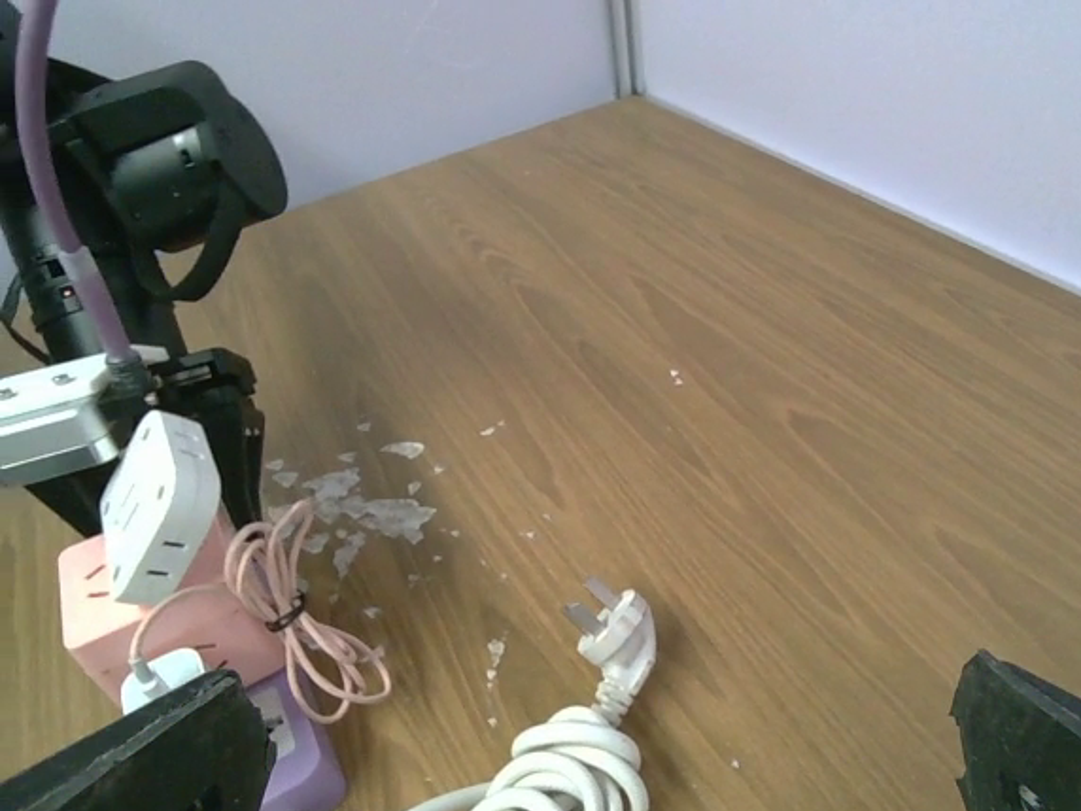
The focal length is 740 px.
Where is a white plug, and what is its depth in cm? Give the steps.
Pixel: (161, 500)
Opposite edges: (113, 598), (199, 426)
Apparent span = √((199 − 113)² + (598 − 426)²) = 192 px
Physical span ≈ 7.1 cm
Depth = focal length × physical span / apparent span = 740 × 7.1 / 192 = 27.4 cm
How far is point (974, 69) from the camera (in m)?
0.51
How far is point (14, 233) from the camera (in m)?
0.32
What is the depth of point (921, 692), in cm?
30.8
